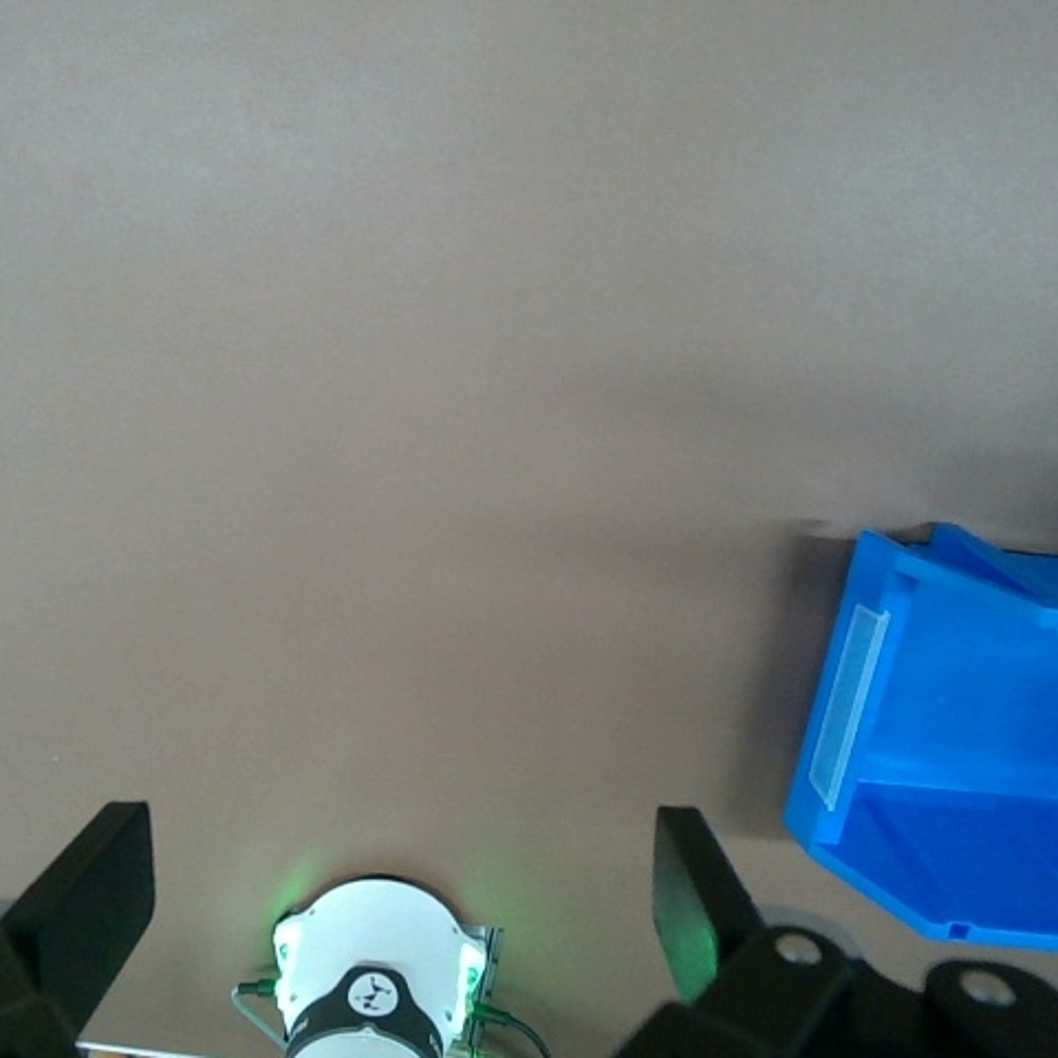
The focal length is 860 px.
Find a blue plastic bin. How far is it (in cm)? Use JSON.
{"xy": [977, 772], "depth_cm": 68.3}
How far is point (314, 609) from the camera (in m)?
0.656
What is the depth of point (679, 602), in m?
0.645
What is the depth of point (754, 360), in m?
0.584
